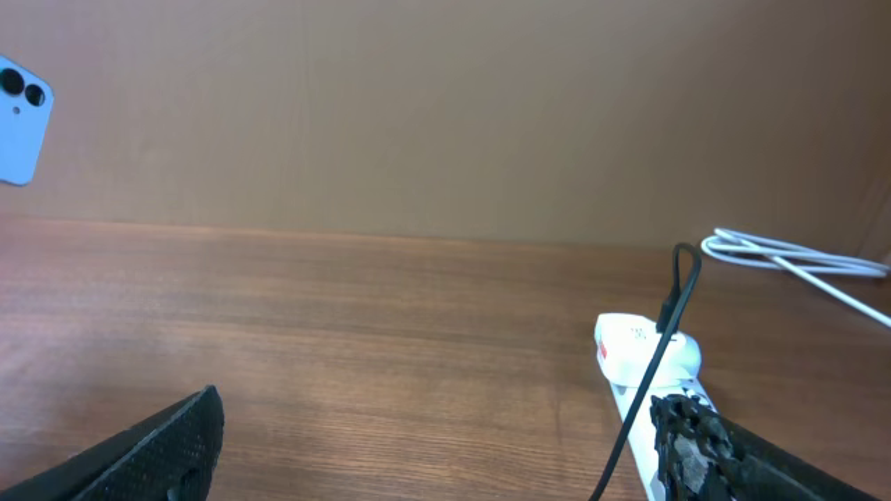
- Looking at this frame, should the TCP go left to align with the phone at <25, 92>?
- Yep
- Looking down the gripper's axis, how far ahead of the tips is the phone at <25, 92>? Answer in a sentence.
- Looking down the gripper's axis, the fingertips are behind the phone at <25, 92> by 8.3 in.
